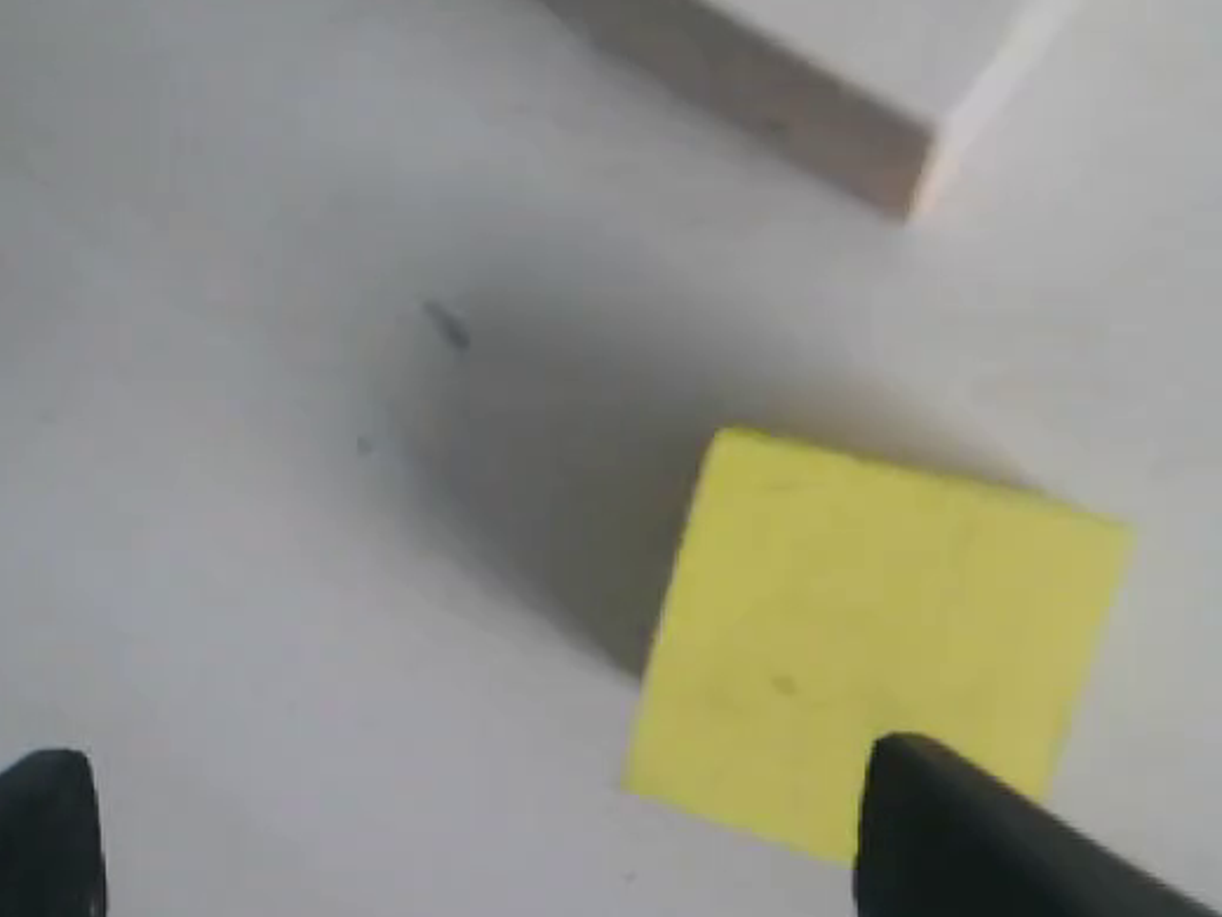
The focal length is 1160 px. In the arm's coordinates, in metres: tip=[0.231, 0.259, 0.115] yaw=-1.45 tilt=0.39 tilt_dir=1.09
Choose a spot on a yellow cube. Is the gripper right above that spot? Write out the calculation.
Yellow cube: at (858, 603)
Where the gripper would land: (667, 584)
Gap right in the image ≈ 0.037 m
Gap up in the image ≈ 0.013 m
Image right, in the arm's axes = (cos(yaw), sin(yaw)) = (cos(-1.45), sin(-1.45)) = (0.121, -0.993)
Image up, in the arm's axes = (-sin(yaw), cos(yaw)) = (0.993, 0.121)
Move = gap right · image right + gap up · image up = 0.037 · (0.121, -0.993) + 0.013 · (0.993, 0.121) = (0.017, -0.035) m
Goal = tip + move = (0.231, 0.259) + (0.017, -0.035) = (0.248, 0.224) m
Distance to move = √(0.017² + (-0.035)²) = 0.039 m
Lined up (within 0.02 m)? 0.039 ≥ 0.02, so no
